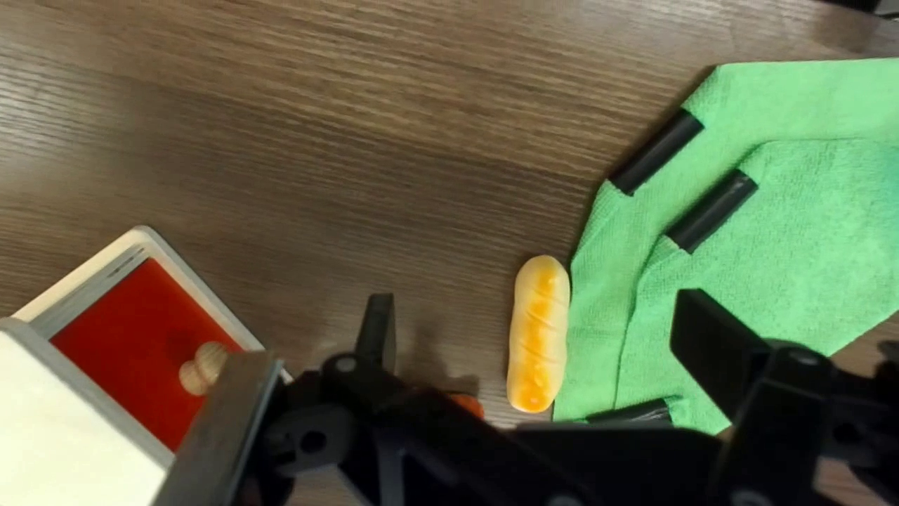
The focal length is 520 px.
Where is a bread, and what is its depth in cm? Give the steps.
Location: (538, 334)
Edge pixels: (534, 413), (543, 255)
Span in pixels = sqrt((543 - 534)^2 + (413 - 255)^2) = 158 px
Physical span ≈ 9.6 cm
Distance from the camera = focal length * physical span / span in pixels = 520 * 9.6 / 158 = 31.6 cm
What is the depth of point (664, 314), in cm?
30.7
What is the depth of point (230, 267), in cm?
29.8
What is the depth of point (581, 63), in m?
0.26
